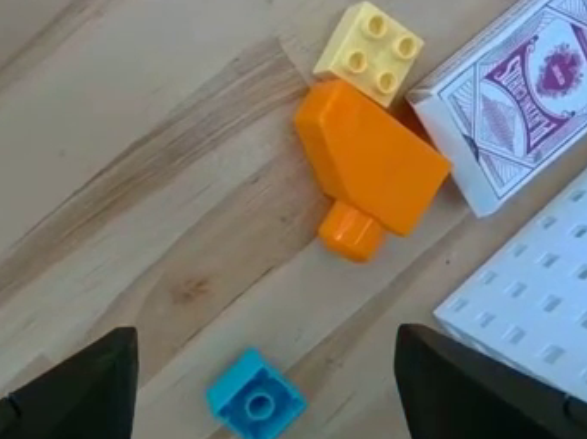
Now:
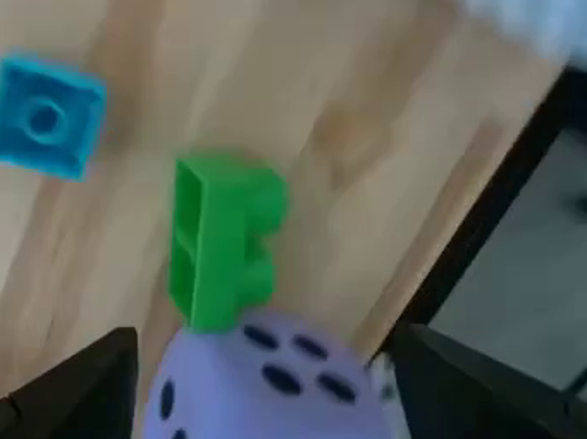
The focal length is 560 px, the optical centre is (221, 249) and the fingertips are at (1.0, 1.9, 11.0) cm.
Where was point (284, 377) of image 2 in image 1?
out of view
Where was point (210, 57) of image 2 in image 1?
[355, 397]
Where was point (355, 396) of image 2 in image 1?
out of view
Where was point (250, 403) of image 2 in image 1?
out of view
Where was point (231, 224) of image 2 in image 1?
out of view
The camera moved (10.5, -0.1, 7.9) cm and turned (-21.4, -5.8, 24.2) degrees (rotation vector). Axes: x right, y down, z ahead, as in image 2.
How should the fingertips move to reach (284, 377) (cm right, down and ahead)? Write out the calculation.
Same point in image 1: out of view, so can't triangulate
Depth by eye ≈ 20.9 cm
Right of the camera = (x - centre x) * depth / focal length = (284 - 221) * 20.9 / 560 = 2.4 cm
Down from the camera = (y - centre y) * depth / focal length = (377 - 249) * 20.9 / 560 = 4.8 cm
From the fingertips = (right, down, depth) - fingertips = (2.4, 4.8, 20.9) - (1.0, 1.9, 11.0) = (1.4, 2.9, 9.9) cm
Between the fingers? no
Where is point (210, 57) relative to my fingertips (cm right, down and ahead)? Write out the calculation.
Same point in image 1: (355, 397)
Lens distortion: small
Corrected for the turn = (355, 397) rotated by (21.4, 5.8, -24.2) degrees = (420, 110)
Parallax in x = 420 - 210 = 210 px
Pixels from centre = 420 - 221 = 199 px
Depth = (focal length * move right - pixels from centre * move ahead) / parallax = (560 * 10.5 - 199 * 7.9) / 210 = (5880 - 1572.1) / 210 = 4307.9 / 210 = 20.5 cm
Right of the camera = (x - centre x) * depth / focal length = (210 - 221) * 20.5 / 560 = -0.4 cm
Down from the camera = (y - centre y) * depth / focal length = (57 - 249) * 20.5 / 560 = -7.0 cm
From the fingertips = (right, down, depth) - fingertips = (-0.4, -7.0, 20.5) - (1.0, 1.9, 11.0) = (-1.4, -8.9, 9.5) cm
Between the fingers? no
